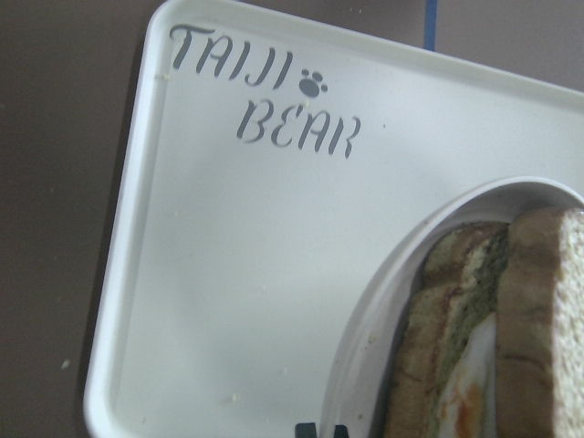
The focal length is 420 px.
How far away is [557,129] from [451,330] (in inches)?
10.45

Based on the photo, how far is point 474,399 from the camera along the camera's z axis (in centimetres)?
15.4

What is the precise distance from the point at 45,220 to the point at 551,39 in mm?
406

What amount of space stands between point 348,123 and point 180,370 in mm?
188

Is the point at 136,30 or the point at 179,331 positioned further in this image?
the point at 136,30

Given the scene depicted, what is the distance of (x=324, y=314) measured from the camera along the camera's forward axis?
263 mm

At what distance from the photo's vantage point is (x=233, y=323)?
24.7 cm

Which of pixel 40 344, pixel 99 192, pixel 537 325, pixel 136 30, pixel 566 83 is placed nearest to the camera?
pixel 537 325

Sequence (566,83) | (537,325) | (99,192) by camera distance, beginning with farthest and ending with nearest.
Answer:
(566,83) > (99,192) > (537,325)

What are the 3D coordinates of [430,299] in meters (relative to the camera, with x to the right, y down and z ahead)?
(0.054, 0.031, 0.166)

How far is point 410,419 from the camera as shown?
154mm

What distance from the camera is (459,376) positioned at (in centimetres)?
15.7

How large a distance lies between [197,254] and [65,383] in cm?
9.5

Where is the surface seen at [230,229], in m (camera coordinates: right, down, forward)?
(-0.037, 0.005, 0.257)

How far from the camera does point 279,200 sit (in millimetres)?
268

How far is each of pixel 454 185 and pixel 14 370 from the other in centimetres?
29.2

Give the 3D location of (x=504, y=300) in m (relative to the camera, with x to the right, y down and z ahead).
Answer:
(0.079, 0.030, 0.159)

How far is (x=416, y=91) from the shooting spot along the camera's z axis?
0.310 metres

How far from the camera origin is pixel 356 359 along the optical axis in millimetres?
159

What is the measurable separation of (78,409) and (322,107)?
0.752 feet

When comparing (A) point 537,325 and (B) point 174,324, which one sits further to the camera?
(B) point 174,324

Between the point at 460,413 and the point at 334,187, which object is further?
the point at 334,187

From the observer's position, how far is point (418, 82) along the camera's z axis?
1.024ft
